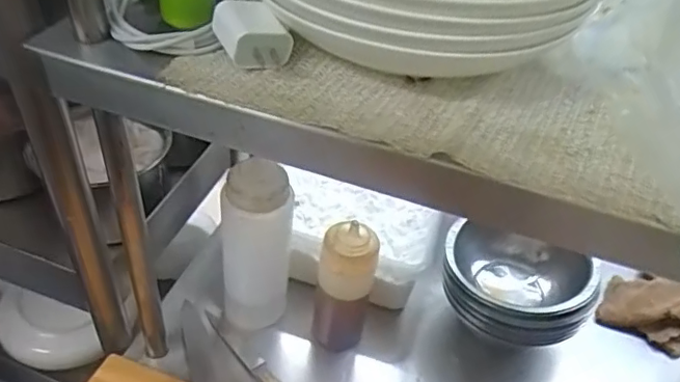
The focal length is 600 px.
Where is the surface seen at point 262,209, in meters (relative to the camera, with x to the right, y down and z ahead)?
(-0.080, 0.019, 0.608)

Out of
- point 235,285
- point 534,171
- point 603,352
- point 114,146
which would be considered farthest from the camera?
point 603,352

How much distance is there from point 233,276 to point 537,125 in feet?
1.313

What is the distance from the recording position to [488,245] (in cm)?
77.0

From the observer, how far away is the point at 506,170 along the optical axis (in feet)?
1.170

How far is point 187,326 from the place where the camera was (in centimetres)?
74.9

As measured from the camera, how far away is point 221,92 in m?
0.391

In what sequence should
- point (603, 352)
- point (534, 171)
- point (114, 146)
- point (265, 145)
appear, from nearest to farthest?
point (534, 171) < point (265, 145) < point (114, 146) < point (603, 352)

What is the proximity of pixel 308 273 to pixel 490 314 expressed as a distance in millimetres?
236

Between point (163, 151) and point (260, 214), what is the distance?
20.9 centimetres

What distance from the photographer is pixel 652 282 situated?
803mm

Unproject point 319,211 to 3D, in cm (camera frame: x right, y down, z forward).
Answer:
(-3.2, 3.1, 90.1)

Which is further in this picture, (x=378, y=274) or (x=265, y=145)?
(x=378, y=274)

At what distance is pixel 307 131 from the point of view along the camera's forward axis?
0.378m

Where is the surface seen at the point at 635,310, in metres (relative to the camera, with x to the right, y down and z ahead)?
(0.385, 0.157, 0.787)

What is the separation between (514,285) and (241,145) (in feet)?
1.553

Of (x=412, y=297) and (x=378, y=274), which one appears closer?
(x=378, y=274)

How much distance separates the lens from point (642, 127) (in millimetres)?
383

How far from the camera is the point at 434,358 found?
75.4 cm

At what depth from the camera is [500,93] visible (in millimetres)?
422

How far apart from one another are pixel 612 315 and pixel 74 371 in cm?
78.5

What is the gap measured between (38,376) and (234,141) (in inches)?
27.83

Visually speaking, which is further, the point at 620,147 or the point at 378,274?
the point at 378,274
